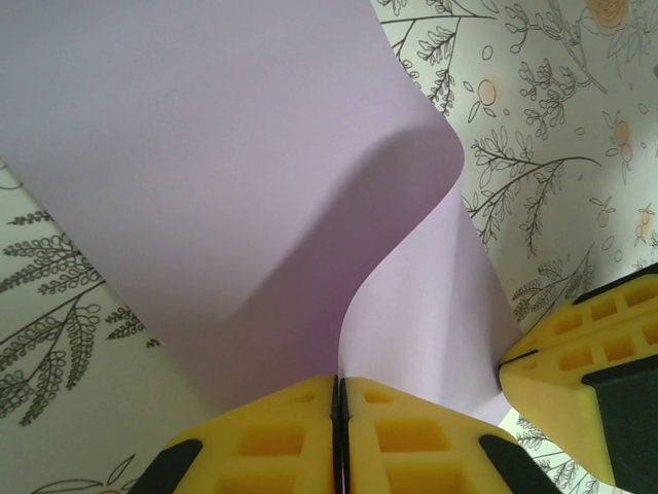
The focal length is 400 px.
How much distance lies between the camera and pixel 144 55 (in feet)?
0.280

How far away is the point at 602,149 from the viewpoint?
0.584 feet

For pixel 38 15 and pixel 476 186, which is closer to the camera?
pixel 38 15

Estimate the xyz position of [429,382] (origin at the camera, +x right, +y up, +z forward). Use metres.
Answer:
(0.031, -0.043, 0.126)

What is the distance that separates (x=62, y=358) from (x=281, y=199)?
0.058 metres

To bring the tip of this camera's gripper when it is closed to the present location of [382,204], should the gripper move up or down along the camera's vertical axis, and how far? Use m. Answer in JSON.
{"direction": "up", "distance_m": 0.047}

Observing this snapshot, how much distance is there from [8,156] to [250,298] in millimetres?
56

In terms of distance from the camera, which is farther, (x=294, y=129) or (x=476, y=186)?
(x=476, y=186)

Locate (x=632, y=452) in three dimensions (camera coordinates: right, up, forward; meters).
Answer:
(0.082, -0.056, 0.108)

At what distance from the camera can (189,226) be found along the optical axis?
0.297 ft

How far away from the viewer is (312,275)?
0.351 feet

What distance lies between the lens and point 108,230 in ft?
0.273

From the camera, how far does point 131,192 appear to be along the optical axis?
85 millimetres

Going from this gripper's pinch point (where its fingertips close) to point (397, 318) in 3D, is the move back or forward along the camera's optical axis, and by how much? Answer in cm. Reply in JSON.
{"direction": "forward", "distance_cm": 2.4}

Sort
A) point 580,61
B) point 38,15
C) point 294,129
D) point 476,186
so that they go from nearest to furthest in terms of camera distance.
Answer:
point 38,15, point 294,129, point 476,186, point 580,61

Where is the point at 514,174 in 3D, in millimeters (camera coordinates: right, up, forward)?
(68, 27, 148)

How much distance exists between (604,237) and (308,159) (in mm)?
152

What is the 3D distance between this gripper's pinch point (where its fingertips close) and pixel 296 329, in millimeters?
21

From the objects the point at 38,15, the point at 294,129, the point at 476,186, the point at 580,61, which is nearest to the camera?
the point at 38,15

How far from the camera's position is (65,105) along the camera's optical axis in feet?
0.258

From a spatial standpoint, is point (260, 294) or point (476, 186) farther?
point (476, 186)

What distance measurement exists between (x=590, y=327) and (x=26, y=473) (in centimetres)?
15.3

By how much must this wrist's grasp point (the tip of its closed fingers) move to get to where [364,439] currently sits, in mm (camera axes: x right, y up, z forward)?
(3, 4, -30)

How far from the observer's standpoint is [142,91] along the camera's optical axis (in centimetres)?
8.6

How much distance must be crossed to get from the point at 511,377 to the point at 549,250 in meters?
0.056

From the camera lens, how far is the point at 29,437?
0.078m
